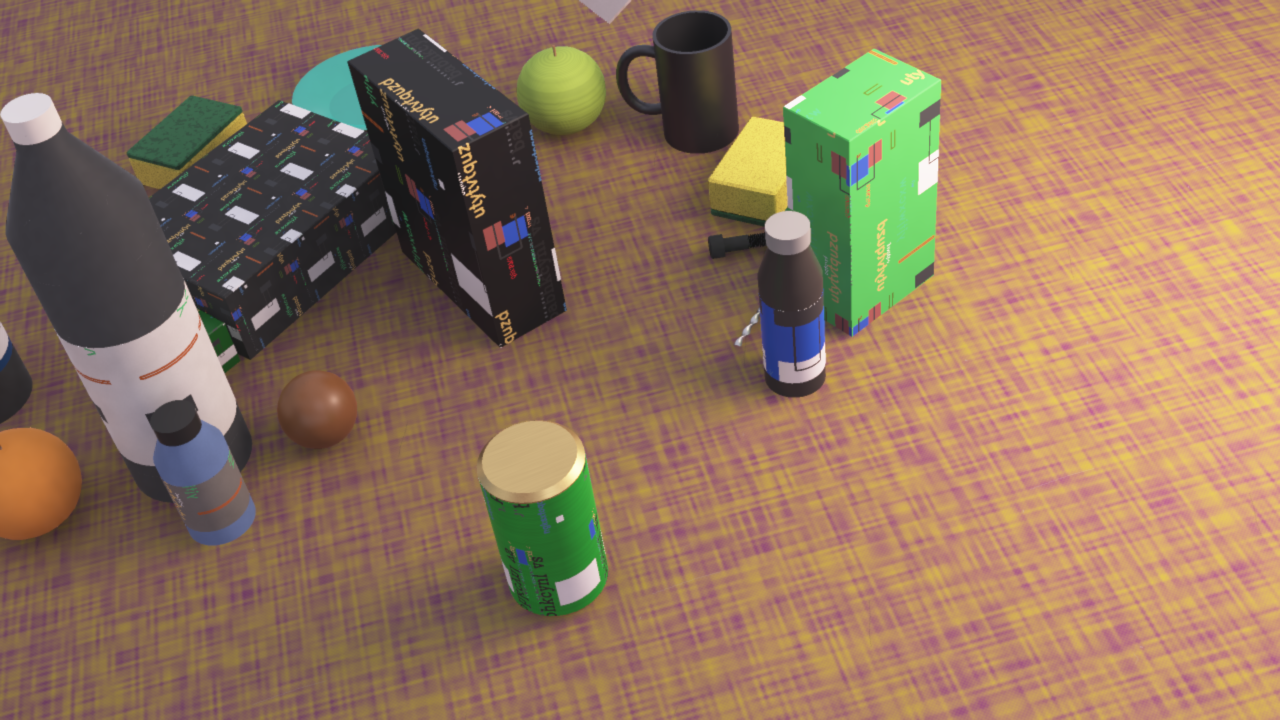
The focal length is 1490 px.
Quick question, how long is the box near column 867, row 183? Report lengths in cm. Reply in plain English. close to 20.4 centimetres
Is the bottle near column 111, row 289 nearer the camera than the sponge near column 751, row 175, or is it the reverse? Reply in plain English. The nearer one is the bottle.
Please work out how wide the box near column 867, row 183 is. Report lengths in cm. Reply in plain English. I'd put it at 11.3 centimetres.
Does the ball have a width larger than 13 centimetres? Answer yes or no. no
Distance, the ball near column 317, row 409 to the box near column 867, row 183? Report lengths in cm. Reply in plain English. approx 41.5 centimetres
